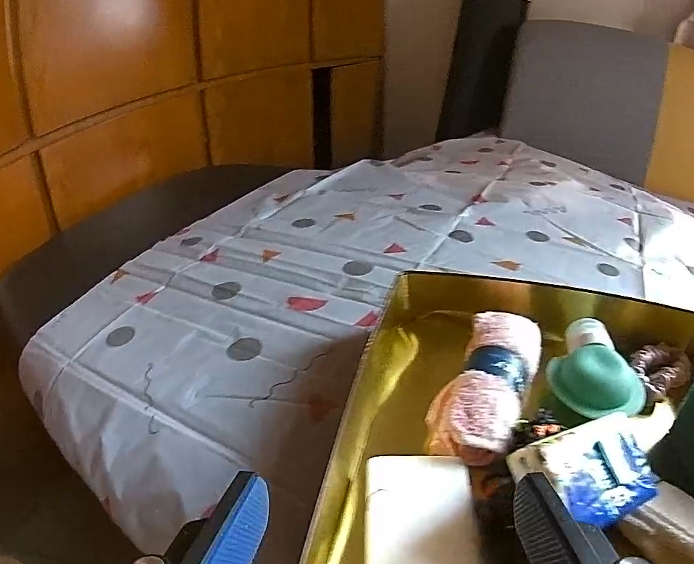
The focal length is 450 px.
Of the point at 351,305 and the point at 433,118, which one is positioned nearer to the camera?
the point at 351,305

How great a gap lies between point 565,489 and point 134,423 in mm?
290

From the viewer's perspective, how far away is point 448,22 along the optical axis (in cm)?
124.8

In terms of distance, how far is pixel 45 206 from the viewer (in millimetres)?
646

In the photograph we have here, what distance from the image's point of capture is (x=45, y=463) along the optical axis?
696 mm

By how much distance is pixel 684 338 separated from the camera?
0.302 metres

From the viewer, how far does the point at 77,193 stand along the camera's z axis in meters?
0.700

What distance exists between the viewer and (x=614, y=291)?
41.4cm

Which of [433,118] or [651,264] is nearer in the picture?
[651,264]

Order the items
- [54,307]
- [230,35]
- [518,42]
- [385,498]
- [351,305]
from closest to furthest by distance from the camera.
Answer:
[385,498] → [351,305] → [54,307] → [230,35] → [518,42]

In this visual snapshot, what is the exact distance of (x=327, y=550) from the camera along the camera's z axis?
0.197 m

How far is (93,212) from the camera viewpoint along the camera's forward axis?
74.0 cm

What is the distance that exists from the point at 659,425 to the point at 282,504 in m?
0.273

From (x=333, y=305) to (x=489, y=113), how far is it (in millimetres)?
924

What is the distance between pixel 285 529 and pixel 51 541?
0.701 metres

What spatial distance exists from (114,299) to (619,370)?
48.4cm

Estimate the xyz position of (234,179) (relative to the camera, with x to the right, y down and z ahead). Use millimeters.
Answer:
(-206, -191, 784)

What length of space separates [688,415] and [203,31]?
1019 millimetres

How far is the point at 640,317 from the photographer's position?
31.4 centimetres

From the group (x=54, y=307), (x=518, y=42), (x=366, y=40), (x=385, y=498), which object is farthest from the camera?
(x=366, y=40)

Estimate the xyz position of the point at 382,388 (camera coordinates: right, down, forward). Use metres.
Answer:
(0.025, 0.076, 0.311)

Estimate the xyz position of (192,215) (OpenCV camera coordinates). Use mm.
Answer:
(-234, -106, 644)
